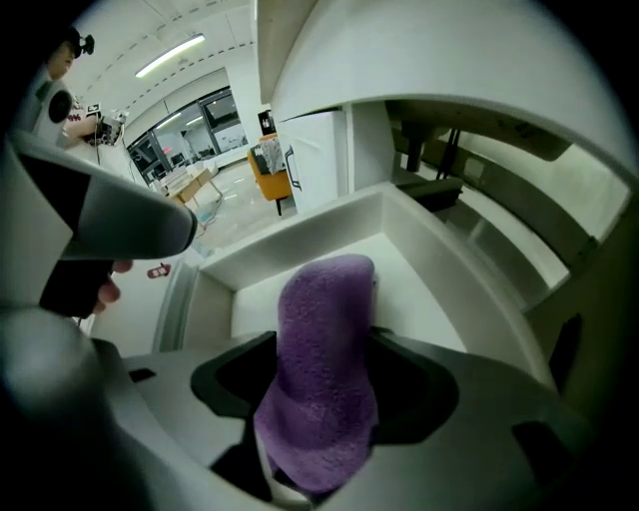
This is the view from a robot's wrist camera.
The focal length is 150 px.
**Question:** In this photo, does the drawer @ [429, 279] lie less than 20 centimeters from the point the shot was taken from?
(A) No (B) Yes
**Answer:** B

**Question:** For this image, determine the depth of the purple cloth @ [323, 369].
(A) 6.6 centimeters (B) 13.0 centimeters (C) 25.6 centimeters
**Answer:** A

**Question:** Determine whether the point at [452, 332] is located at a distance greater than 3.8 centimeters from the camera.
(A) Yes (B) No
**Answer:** A

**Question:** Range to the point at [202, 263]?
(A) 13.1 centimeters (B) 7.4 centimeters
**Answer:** A

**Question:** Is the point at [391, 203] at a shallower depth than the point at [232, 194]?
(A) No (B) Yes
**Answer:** B

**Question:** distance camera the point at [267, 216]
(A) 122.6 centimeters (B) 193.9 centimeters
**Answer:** A

